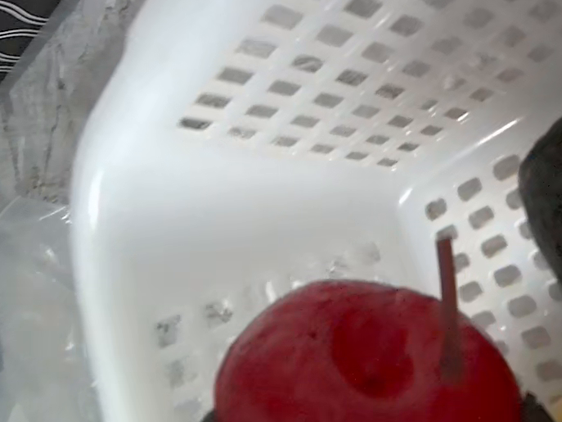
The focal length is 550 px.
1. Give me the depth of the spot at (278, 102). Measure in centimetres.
Around 14.1 cm.
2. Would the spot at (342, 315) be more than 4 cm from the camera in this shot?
Yes
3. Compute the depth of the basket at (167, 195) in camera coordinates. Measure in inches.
It's about 6.4 in away.
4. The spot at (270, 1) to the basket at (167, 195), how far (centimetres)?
Looks like 7.0 cm.
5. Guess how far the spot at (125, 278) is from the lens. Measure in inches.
Roughly 6.4 in from the viewpoint.
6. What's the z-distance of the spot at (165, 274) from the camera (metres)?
It's about 0.165 m away.
